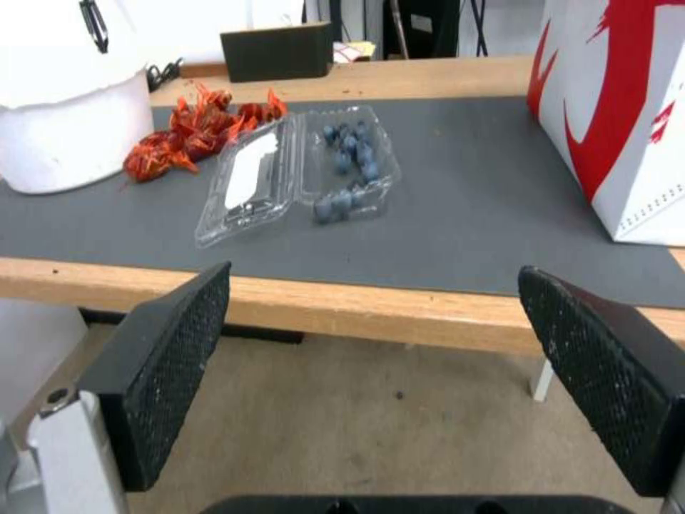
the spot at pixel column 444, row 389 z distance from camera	44.4 inches
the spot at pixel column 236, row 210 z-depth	13.4 inches
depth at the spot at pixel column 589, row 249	11.3 inches
